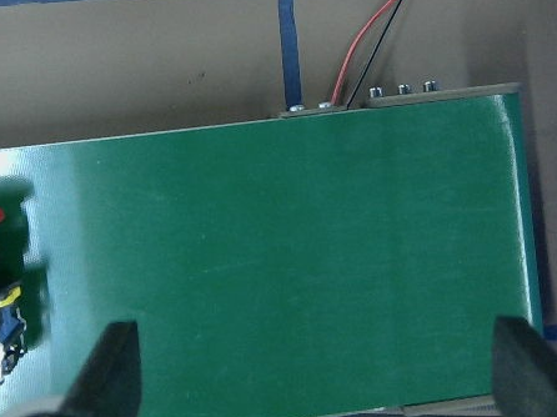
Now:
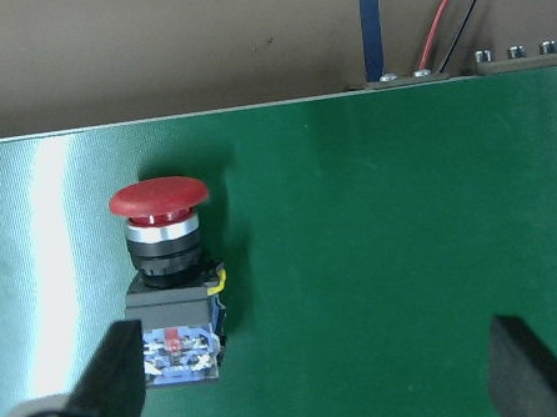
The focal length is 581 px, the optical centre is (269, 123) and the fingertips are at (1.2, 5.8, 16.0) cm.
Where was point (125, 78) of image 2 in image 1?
[71, 104]
